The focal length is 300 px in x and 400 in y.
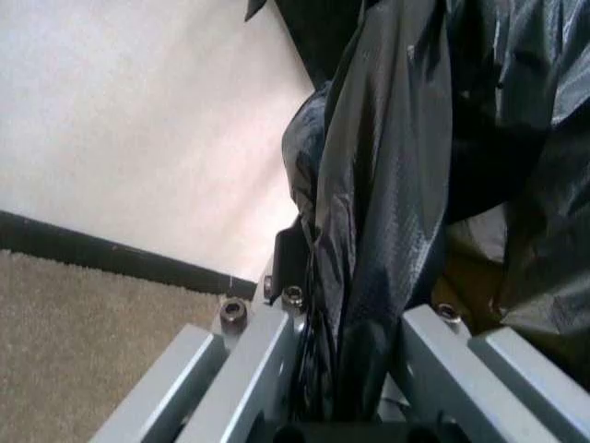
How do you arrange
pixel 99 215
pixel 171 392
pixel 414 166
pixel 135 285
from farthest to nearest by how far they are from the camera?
1. pixel 135 285
2. pixel 99 215
3. pixel 414 166
4. pixel 171 392

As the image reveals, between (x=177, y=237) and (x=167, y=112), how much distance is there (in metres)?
0.196

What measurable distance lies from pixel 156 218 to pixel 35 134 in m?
0.164

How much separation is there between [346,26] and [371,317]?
0.278 meters

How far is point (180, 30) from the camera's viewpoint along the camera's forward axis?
279mm

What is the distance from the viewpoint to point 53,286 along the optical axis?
40.7 centimetres

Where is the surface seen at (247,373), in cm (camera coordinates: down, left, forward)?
(2.5, 1.0, 6.6)

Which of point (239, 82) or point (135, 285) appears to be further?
point (135, 285)

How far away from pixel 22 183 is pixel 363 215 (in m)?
0.405

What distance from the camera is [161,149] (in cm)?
36.1

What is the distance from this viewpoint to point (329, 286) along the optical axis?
86 millimetres

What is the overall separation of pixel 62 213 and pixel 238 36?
28.4 centimetres

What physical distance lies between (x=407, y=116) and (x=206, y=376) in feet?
0.249

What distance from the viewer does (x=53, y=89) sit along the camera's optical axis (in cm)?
27.7

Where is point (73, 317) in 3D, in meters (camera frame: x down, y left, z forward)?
(0.099, 0.306, 0.411)

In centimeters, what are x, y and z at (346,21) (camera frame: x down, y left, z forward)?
(-15.1, -5.3, 29.6)

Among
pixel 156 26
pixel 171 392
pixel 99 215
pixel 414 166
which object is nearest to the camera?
pixel 171 392

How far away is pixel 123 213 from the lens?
0.411m

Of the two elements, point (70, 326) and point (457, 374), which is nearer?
point (457, 374)

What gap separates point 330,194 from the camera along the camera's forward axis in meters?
0.090

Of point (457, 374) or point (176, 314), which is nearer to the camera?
point (457, 374)

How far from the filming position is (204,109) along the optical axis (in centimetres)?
34.4

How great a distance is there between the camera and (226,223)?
0.501 meters
